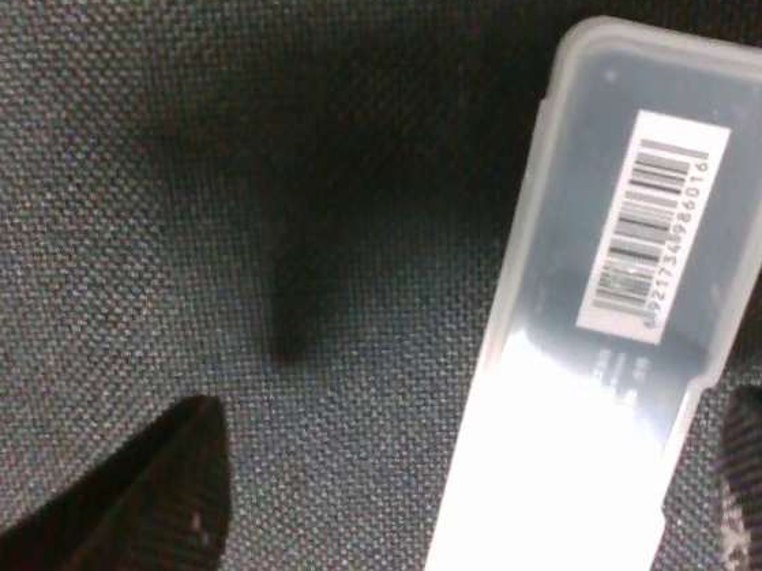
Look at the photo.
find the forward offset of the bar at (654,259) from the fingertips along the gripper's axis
11 millimetres
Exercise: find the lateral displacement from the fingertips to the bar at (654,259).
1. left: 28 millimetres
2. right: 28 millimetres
2. right: 28 millimetres
